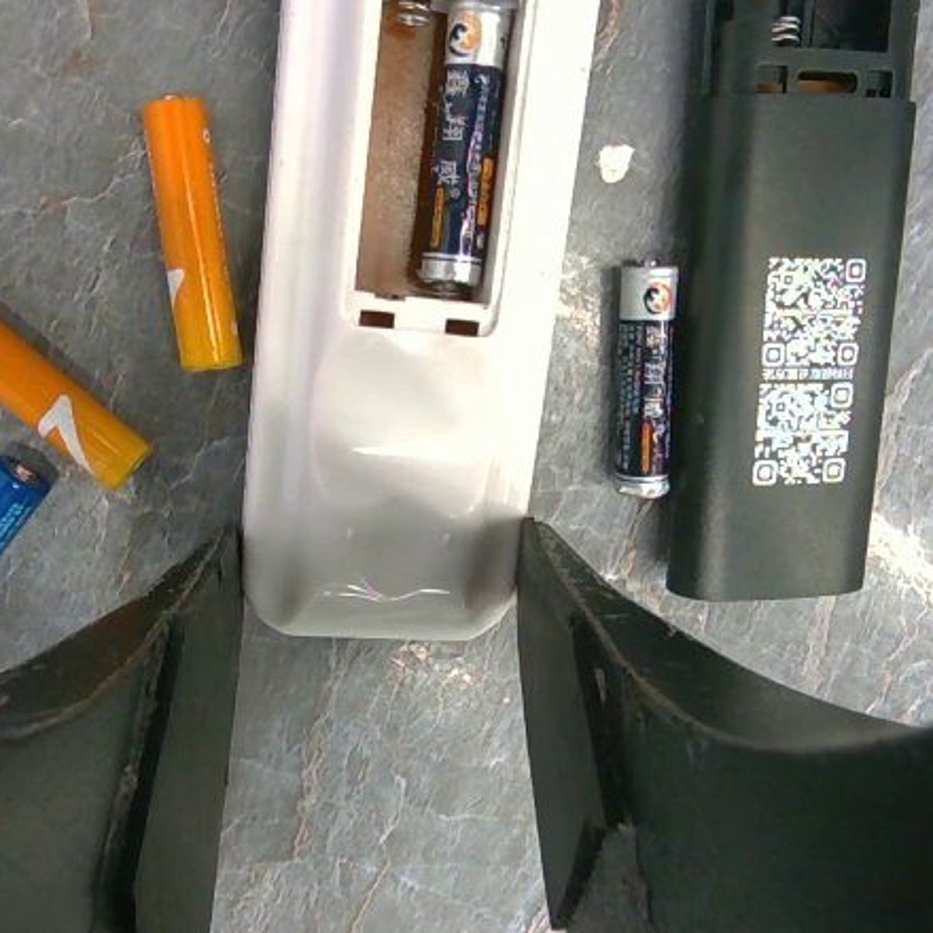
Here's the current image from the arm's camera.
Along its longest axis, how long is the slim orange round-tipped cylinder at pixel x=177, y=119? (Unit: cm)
Approx. 4.2 cm
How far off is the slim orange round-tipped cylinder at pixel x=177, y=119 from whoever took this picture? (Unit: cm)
Approx. 12.9 cm
